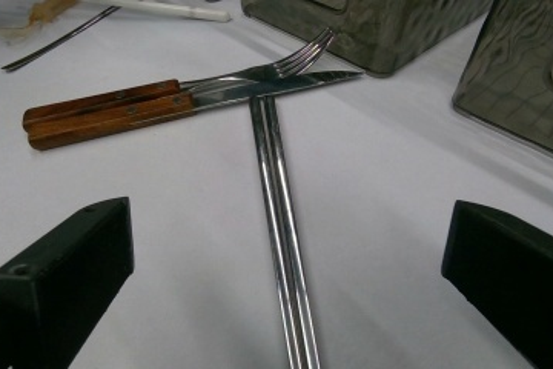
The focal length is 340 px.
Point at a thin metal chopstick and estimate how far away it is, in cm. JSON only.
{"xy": [291, 280], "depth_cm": 13.2}
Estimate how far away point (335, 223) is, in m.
0.15
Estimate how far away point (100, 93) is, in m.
0.23
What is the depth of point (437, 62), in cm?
21.8
